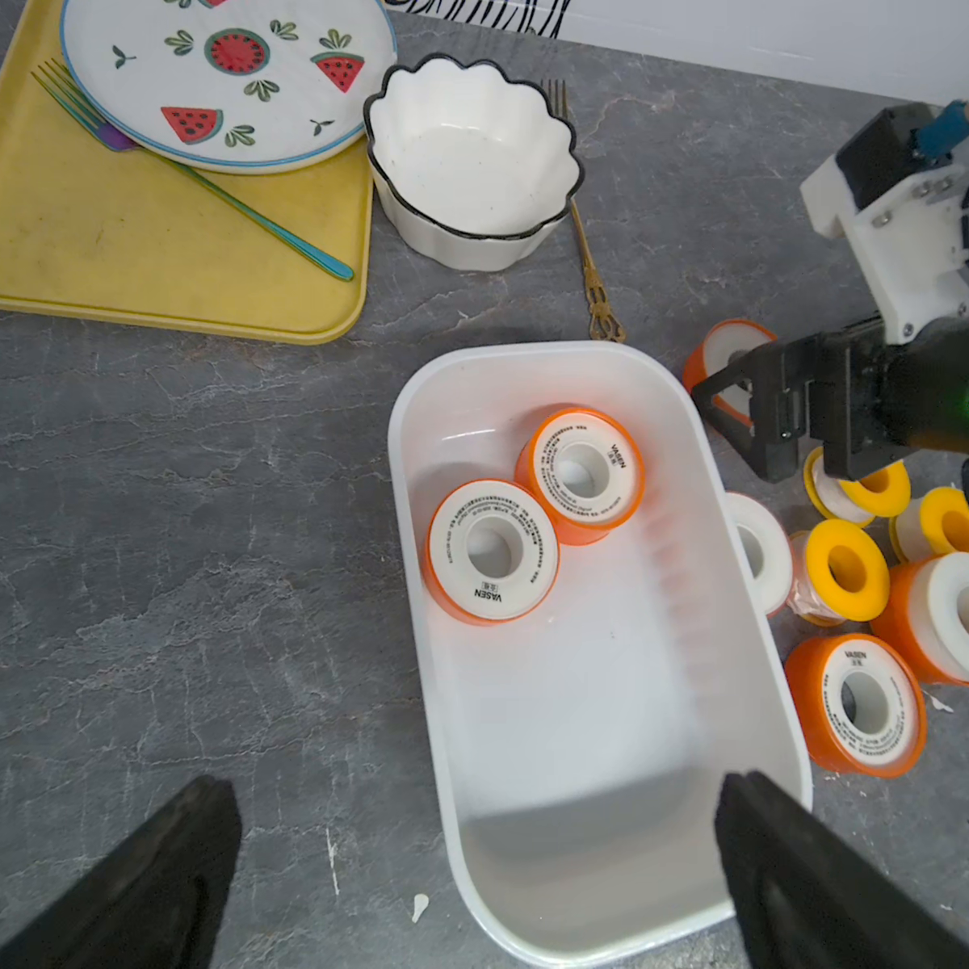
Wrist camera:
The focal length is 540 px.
### Does the glossy white storage box @ (562,713) lie left or right of the jaws?
right

### Advance the TCP 0.2 meters along its approach direction: would it remain short of the glossy white storage box @ (562,713)? (Y/N)
N

### 0.1 meters forward along the gripper axis — would that still leave it short of the loose spools @ (854,705)? (Y/N)
Y

### Check: the loose spools @ (854,705) lies to the left of the end effector? (Y/N)
N

